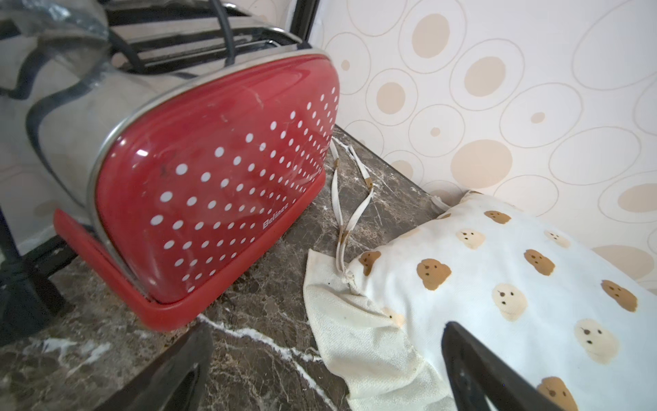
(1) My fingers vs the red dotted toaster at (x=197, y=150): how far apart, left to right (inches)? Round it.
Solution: 3 in left, roughly.
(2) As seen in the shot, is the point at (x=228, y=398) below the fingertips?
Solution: Yes.
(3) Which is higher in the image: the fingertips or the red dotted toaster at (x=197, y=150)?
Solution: The red dotted toaster at (x=197, y=150) is higher in the image.
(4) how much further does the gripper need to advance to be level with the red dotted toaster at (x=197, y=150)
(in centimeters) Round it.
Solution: That'd be 6 cm.
